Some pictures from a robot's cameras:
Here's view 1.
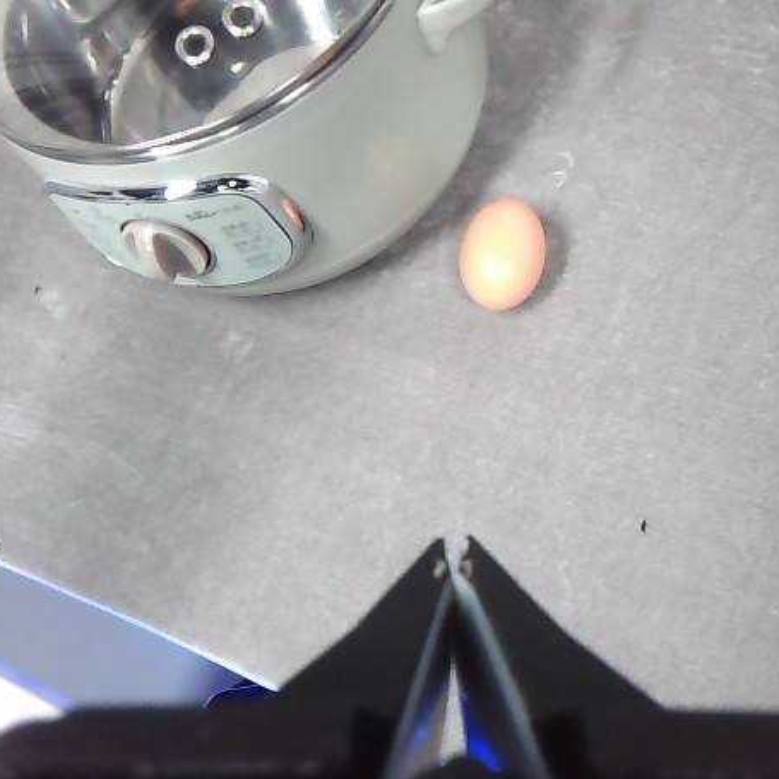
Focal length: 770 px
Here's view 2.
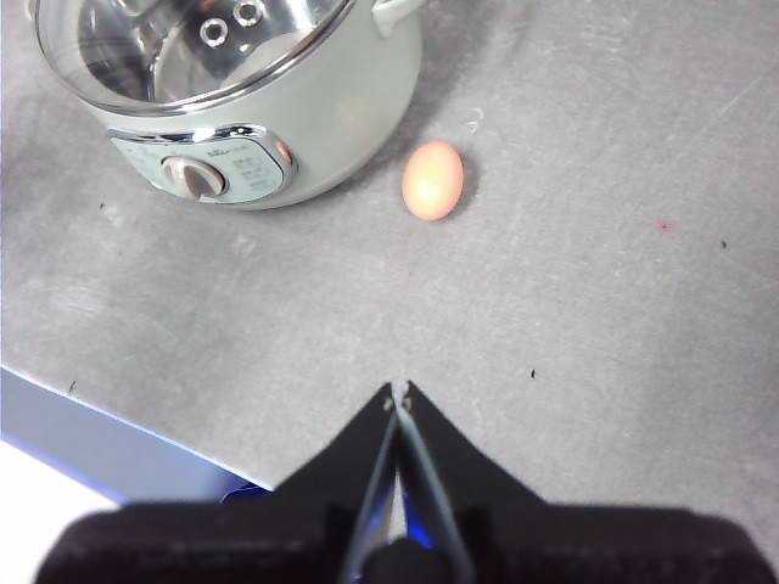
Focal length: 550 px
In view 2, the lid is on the left.
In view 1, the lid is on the left.
